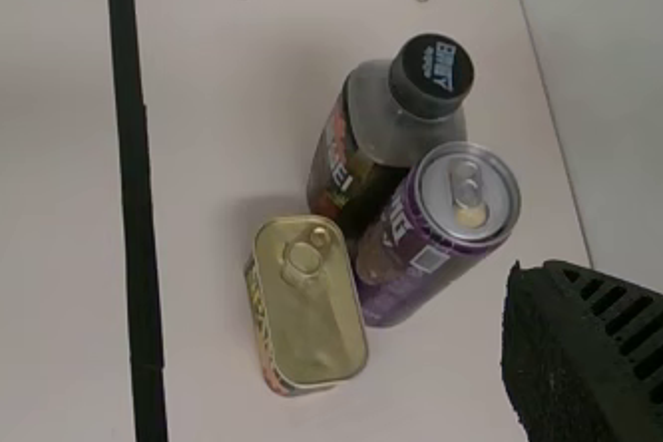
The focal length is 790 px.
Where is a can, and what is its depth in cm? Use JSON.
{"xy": [450, 216], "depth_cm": 37.1}
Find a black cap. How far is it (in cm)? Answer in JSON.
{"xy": [429, 78], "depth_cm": 37.9}
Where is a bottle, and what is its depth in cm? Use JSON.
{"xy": [399, 108], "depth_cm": 39.6}
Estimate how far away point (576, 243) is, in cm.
55.5
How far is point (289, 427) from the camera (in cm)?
46.8
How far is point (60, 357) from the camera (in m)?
0.456
